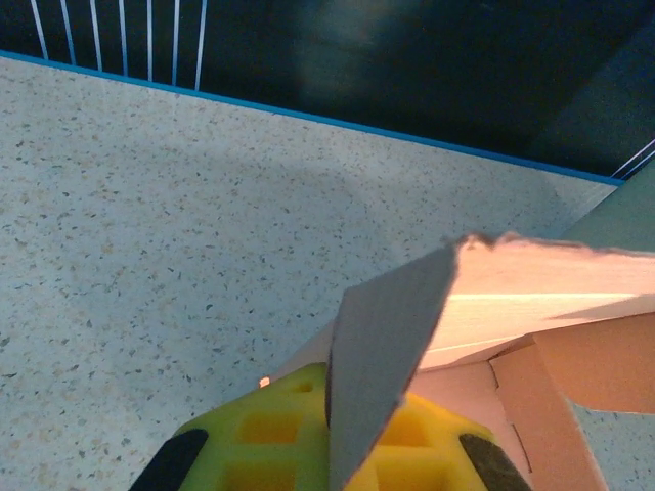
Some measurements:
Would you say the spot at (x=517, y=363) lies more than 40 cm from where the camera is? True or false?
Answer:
False
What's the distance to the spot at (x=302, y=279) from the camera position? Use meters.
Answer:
Somewhere near 0.253 m.
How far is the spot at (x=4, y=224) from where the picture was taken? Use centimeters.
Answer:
That's 21.1 cm.
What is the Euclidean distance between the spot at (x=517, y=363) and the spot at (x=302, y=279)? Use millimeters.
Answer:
Somewhere around 130 mm.
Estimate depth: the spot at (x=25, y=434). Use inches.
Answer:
Roughly 6.5 in from the viewpoint.
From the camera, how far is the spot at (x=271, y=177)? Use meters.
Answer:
It's 0.295 m away.
